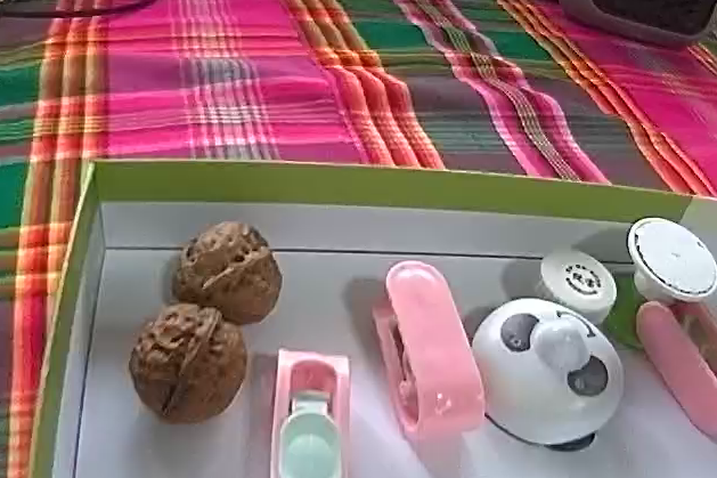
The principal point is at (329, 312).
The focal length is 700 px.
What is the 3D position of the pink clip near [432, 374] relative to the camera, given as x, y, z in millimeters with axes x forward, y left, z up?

174, -25, -13

